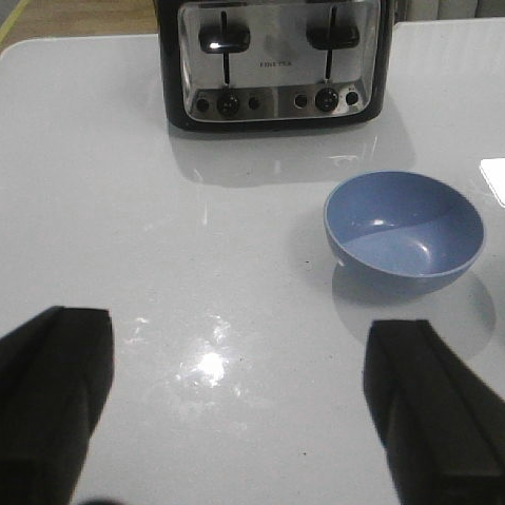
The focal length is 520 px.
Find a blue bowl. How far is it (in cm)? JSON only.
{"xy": [402, 229], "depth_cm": 50.4}
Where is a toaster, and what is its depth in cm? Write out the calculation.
Pixel: (248, 63)
Endpoints: (161, 65), (387, 65)
Size in the image = 387 - 161 = 226 px
Real size ≈ 25.9 cm
Distance = focal length * real size / size in the image = 520 * 25.9 / 226 = 59.6 cm
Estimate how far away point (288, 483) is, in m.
0.350
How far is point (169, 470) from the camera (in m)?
0.358
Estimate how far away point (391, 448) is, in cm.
9.2
